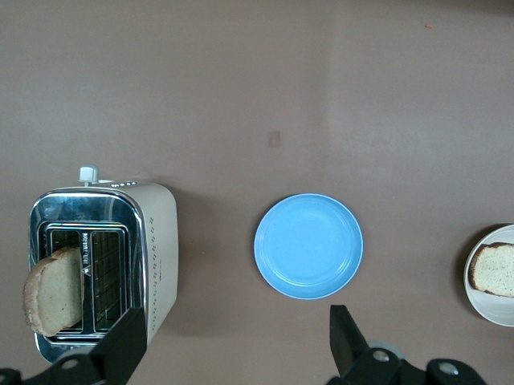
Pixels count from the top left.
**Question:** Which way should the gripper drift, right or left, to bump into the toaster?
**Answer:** left

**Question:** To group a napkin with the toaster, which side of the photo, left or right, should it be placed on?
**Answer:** left

